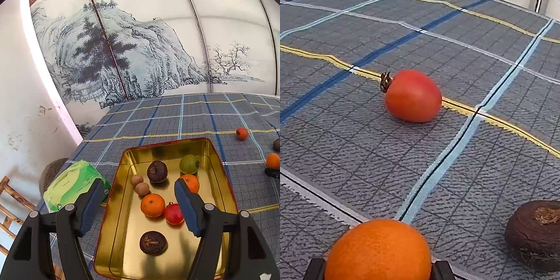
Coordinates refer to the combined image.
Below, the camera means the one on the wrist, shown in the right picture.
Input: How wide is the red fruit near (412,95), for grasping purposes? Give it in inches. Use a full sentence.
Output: To grasp the red fruit near (412,95), the gripper must open about 1.4 inches.
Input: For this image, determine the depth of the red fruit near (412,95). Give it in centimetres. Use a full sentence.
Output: The red fruit near (412,95) has a depth from the camera of 17.6 centimetres.
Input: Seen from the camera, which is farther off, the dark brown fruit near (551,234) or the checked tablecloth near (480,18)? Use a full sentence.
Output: In terms of distance to the camera, between the dark brown fruit near (551,234) and the checked tablecloth near (480,18) the larger belongs to the checked tablecloth.
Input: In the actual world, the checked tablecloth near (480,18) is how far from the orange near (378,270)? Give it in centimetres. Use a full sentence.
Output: distance from the checked tablecloth near (480,18) to the orange near (378,270) is roughly 35.2 centimetres
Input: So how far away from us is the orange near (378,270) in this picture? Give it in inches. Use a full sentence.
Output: Relative to the camera, the orange near (378,270) sits at a depth of 3.8 inches.
